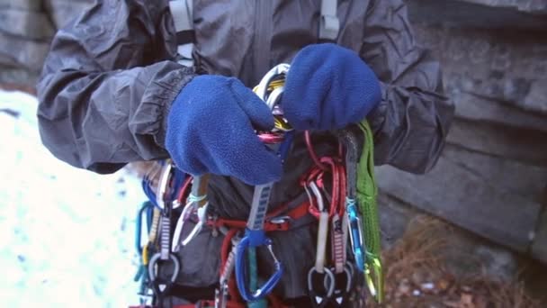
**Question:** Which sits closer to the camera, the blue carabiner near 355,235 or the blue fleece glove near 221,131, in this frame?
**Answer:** the blue fleece glove

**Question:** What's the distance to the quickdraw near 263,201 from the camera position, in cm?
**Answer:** 114.6 cm

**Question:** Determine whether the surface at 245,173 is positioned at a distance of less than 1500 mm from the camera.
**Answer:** yes

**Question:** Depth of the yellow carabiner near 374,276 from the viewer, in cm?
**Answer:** 111.8 cm

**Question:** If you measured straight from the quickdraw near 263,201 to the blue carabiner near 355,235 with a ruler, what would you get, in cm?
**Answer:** 15.7 cm

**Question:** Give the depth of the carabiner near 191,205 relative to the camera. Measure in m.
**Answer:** 1.207 m

